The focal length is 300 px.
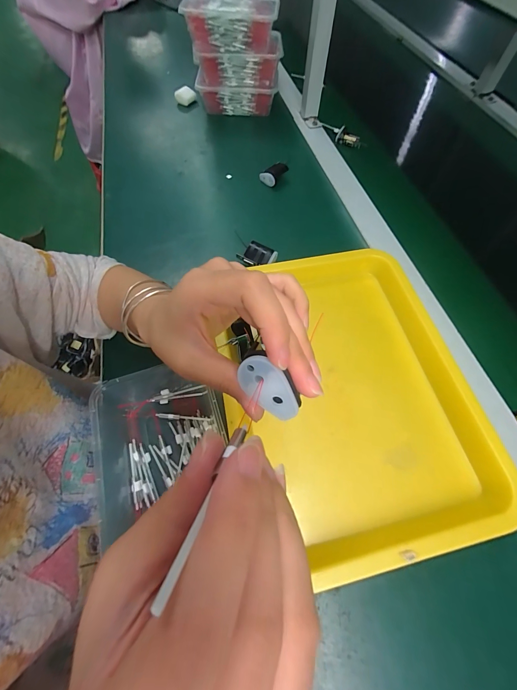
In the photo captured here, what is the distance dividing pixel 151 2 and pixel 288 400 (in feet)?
4.27

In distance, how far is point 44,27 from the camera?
84.3 centimetres

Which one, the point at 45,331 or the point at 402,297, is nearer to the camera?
the point at 45,331

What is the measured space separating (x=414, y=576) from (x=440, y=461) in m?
0.10

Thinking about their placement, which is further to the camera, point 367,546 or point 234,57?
point 234,57

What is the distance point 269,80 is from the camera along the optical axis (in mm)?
518

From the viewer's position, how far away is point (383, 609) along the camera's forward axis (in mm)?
283

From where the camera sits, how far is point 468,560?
0.29 meters

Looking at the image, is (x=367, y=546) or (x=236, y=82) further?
(x=236, y=82)

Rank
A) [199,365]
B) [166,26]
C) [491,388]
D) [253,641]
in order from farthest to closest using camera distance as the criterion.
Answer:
[166,26], [491,388], [199,365], [253,641]

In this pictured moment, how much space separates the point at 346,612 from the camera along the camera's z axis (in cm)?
28.4

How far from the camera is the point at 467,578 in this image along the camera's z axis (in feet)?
0.94

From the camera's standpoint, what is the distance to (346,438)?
1.102 feet

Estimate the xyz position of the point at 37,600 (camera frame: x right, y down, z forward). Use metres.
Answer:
(-0.149, 0.169, 0.228)

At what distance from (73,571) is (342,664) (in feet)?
0.74

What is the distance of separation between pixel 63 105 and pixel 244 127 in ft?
6.60

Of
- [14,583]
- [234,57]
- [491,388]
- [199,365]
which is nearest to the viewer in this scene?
[199,365]

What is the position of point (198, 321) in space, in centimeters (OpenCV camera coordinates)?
(-3.1, -1.4, 15.5)

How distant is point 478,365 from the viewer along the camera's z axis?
14.30 inches

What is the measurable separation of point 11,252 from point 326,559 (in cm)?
37.2

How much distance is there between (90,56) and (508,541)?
1.52 meters

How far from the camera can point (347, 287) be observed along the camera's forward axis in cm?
39.3

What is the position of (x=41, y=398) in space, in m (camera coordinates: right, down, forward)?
(-0.187, 0.041, 0.268)
